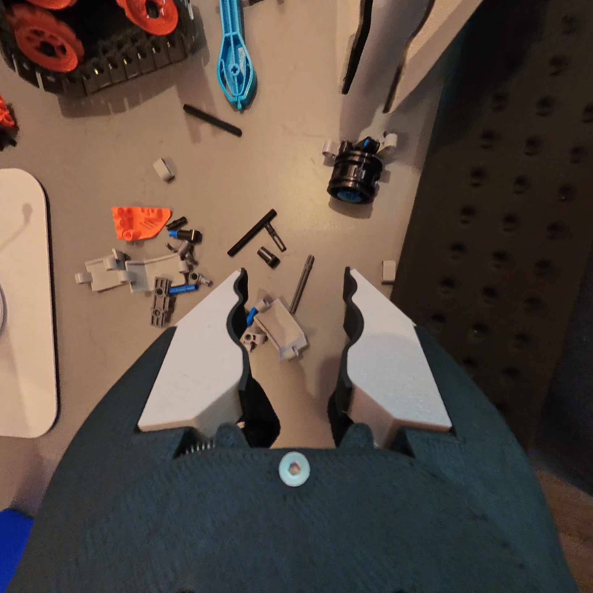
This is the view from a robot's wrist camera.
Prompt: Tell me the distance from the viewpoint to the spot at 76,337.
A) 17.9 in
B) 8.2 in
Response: B

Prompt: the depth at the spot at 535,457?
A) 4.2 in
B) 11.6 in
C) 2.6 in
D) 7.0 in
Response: D

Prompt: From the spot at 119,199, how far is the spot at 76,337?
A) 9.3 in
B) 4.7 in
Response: B

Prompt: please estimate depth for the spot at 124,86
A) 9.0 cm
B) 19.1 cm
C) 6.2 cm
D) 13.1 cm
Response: B

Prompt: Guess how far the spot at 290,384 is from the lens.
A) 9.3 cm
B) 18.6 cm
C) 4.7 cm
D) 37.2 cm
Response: B

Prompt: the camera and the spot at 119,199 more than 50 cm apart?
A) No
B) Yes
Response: A

